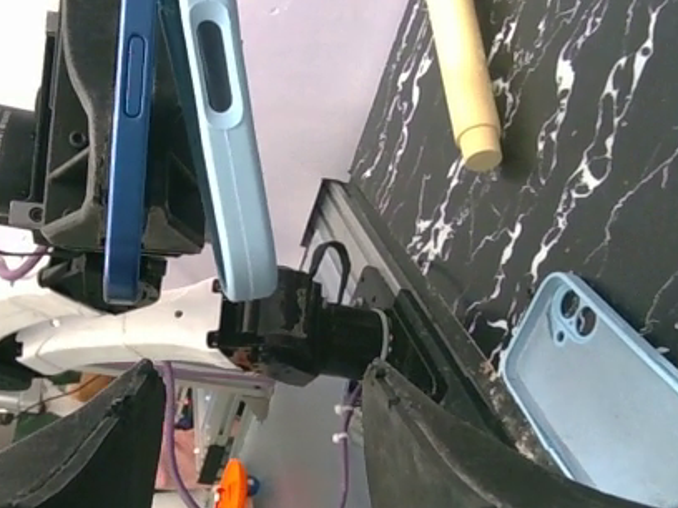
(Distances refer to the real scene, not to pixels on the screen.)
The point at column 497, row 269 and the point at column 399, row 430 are 35.0cm apart.
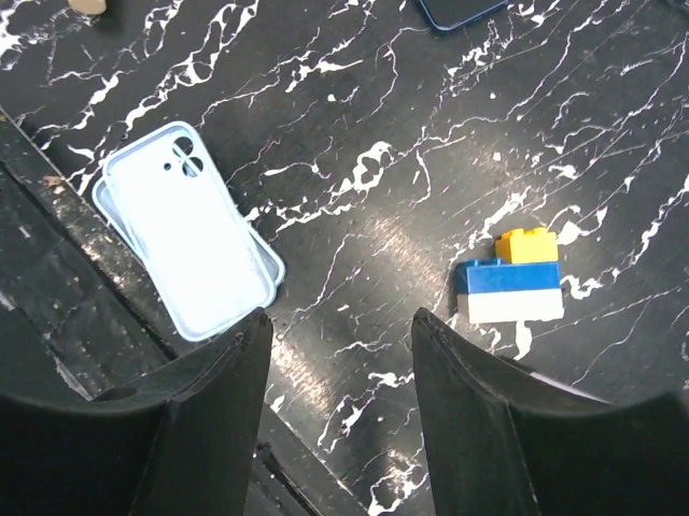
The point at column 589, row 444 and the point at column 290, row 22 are 36.5cm apart.
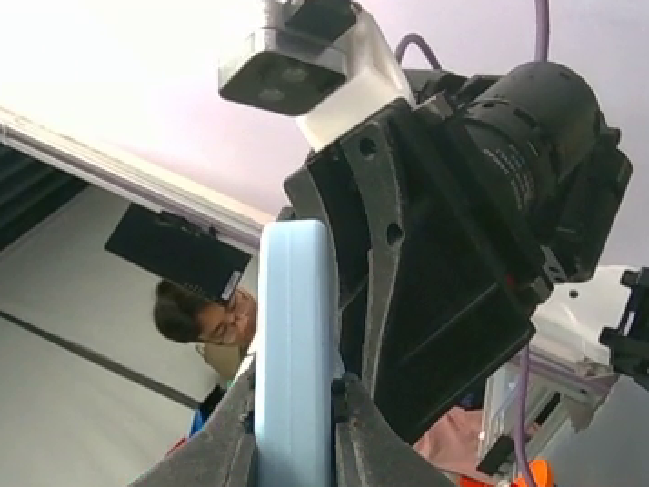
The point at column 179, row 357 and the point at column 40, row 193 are 125.7cm apart.
